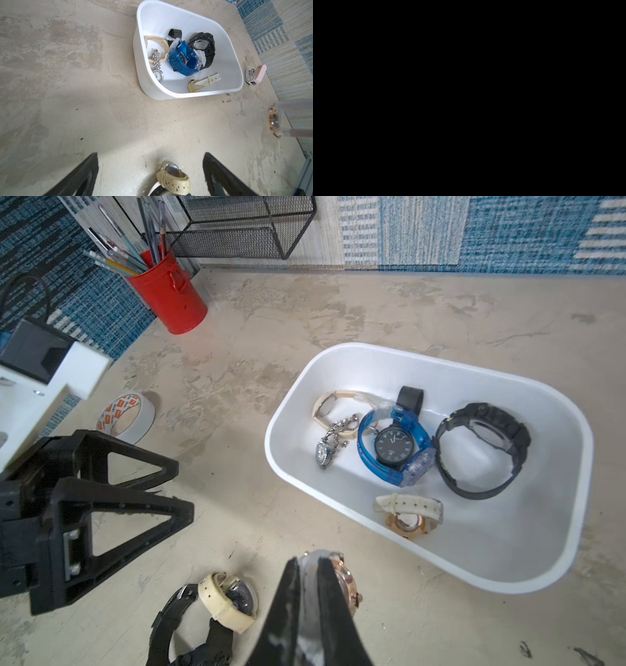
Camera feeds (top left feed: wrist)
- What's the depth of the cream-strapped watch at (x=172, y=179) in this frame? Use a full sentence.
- The camera sees the cream-strapped watch at (x=172, y=179) at a depth of 13.9 centimetres.
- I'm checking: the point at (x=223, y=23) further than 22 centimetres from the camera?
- Yes.
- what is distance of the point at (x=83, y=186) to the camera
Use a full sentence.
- In this image, the depth of the point at (x=83, y=186) is roughly 7.8 centimetres.
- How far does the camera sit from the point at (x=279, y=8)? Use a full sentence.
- The point at (x=279, y=8) appears at a camera distance of 45.1 centimetres.
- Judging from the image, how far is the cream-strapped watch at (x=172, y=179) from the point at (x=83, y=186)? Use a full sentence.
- A straight line from the cream-strapped watch at (x=172, y=179) to the point at (x=83, y=186) would be 10.5 centimetres long.
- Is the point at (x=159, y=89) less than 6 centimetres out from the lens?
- No.
